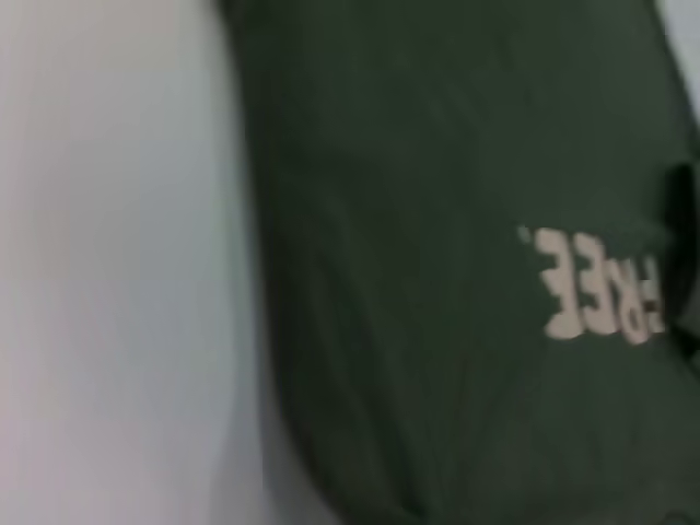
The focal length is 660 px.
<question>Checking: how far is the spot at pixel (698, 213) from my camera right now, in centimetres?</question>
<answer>48.2</answer>
